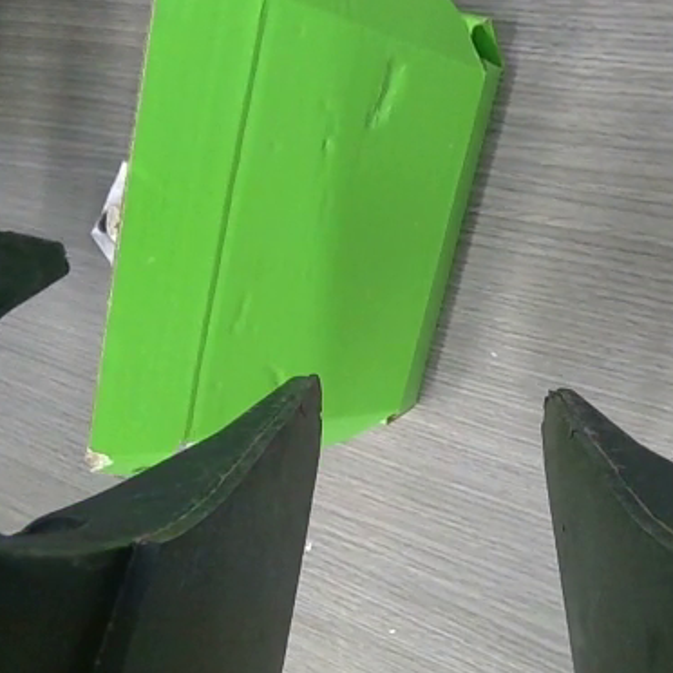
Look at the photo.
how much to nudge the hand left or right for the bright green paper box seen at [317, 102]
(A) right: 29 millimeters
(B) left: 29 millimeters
(B)
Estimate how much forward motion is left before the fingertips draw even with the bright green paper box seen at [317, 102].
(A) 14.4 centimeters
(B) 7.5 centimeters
(B)
